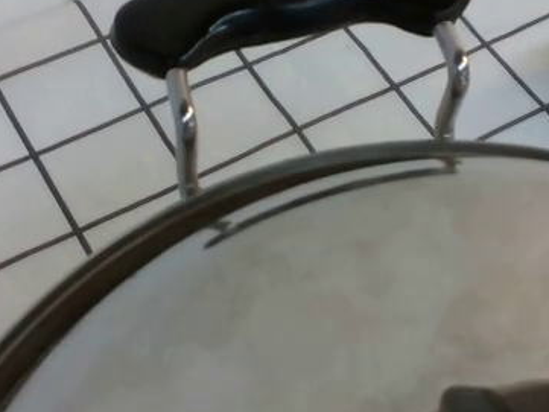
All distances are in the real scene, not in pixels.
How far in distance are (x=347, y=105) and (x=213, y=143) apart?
0.207ft

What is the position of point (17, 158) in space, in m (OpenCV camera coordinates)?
(-0.111, -0.020, 0.400)

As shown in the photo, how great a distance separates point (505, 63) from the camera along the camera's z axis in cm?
42.8

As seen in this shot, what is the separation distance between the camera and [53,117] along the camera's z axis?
1.352 feet

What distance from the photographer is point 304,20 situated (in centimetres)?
23.4

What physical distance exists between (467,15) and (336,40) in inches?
2.57

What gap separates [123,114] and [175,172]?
4.1cm

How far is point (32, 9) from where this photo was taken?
434 mm

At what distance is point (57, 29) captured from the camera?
439 mm

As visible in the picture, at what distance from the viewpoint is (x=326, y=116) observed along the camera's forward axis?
16.12 inches

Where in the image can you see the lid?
(298,361)

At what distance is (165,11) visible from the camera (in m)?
0.227

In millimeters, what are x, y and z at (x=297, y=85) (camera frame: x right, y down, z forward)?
(10, -55, 420)

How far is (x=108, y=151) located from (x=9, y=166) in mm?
43

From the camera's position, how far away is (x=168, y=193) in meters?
0.388
